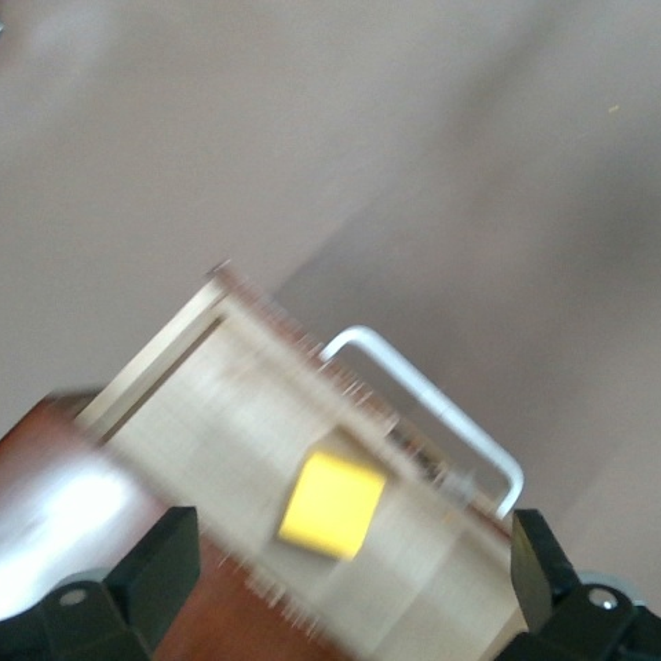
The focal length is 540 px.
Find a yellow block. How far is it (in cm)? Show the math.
Pixel: (336, 495)
Endpoints: (316, 549), (348, 461)
Size in pixels = √((348 - 316)² + (549 - 461)²) = 94 px
Physical size ≈ 5.6 cm
Distance from the camera = focal length · physical size / size in pixels = 540 · 5.6 / 94 = 32.2 cm
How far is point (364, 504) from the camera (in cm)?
32.7
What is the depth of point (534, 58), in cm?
54.6
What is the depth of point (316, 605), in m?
0.36
